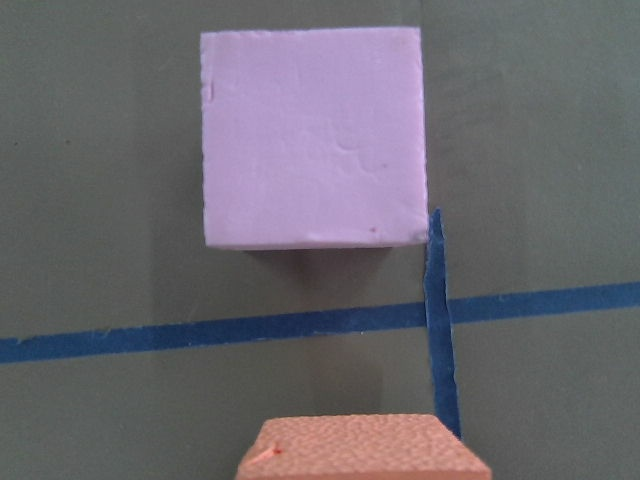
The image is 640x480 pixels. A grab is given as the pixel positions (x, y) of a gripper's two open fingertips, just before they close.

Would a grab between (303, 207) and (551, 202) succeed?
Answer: No

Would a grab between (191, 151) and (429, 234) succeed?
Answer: Yes

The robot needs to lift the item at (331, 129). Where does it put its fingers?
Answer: [[189, 162], [437, 159]]

